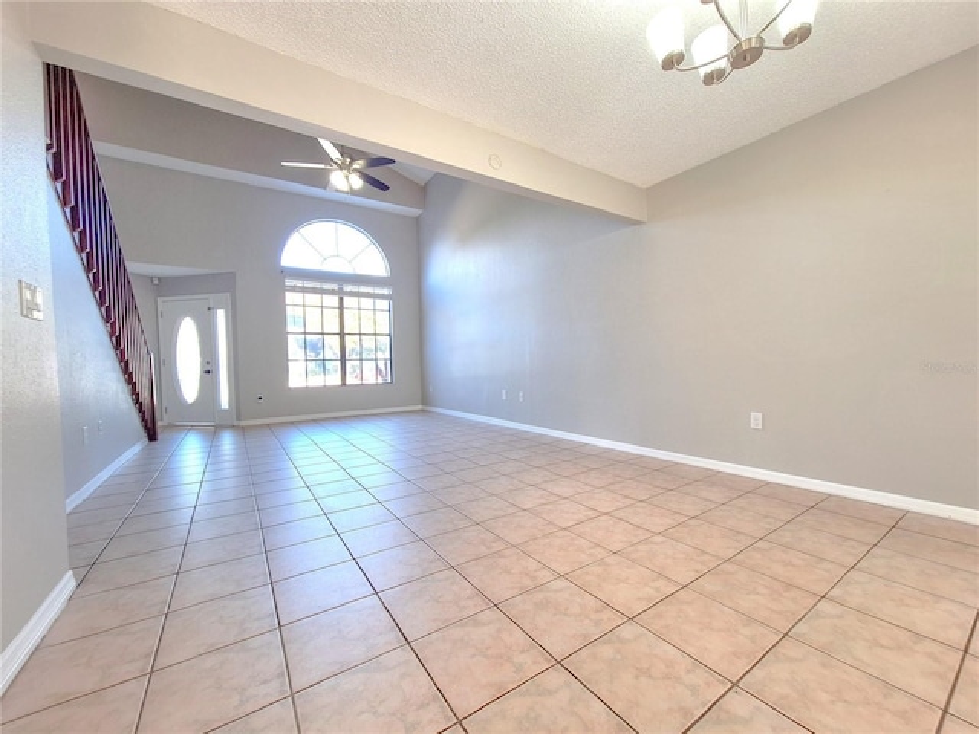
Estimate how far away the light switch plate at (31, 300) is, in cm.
147.8
